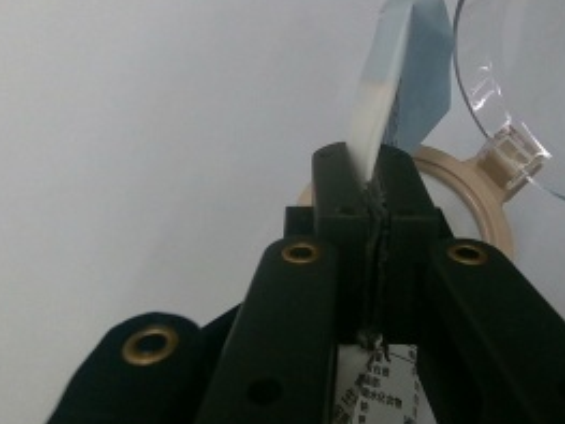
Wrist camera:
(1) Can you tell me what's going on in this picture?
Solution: A black robotic gripper is holding a thin white and light blue item above a pale surface, with a beige round object and a clear plastic piece behind it.
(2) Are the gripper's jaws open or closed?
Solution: Closed around an item
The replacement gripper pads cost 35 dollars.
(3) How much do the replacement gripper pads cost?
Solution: 35 dollars
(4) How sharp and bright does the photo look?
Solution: It is somewhat soft and grainy, with dim, muted lighting.
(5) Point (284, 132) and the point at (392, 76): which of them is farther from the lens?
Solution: Point (284, 132)
